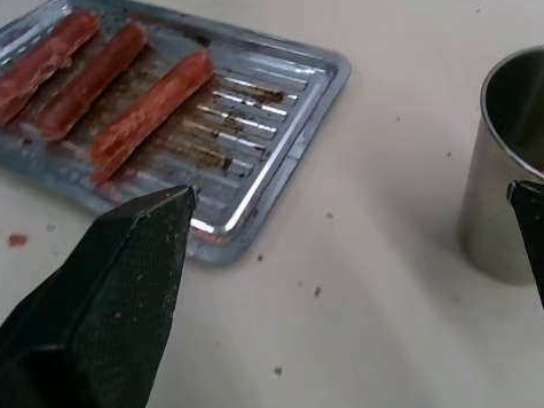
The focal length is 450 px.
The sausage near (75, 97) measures 16 mm across.
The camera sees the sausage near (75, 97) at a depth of 248 mm.
